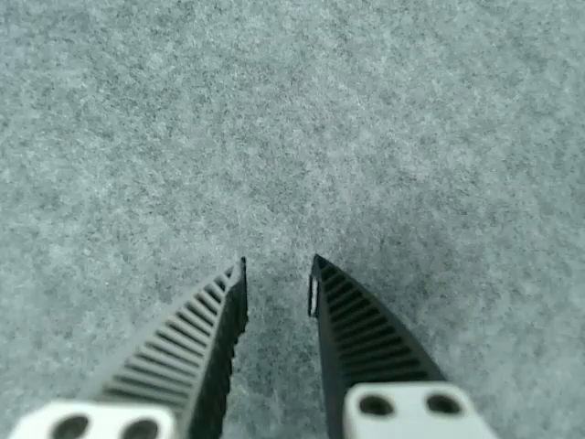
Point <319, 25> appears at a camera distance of 17.3 cm.
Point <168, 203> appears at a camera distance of 16.4 cm.
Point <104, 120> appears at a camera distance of 16.2 cm.
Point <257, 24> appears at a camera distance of 17.1 cm.
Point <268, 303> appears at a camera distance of 16.6 cm.
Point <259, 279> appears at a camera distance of 16.6 cm.
